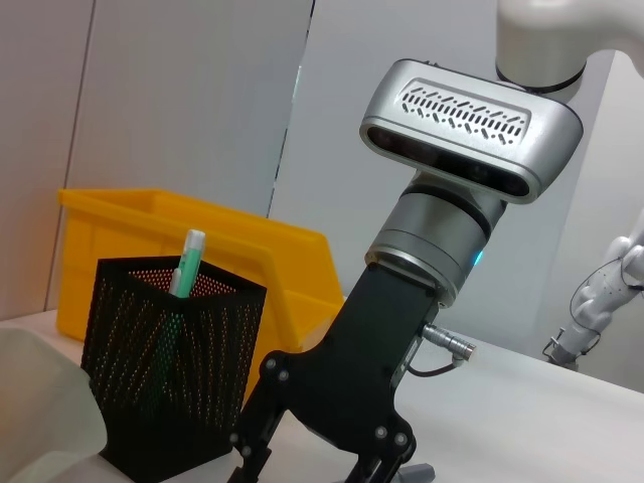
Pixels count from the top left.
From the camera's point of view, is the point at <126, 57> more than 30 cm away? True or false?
True.

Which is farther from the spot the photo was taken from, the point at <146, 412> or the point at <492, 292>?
The point at <492, 292>.

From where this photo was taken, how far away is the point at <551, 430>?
~54.5 cm.

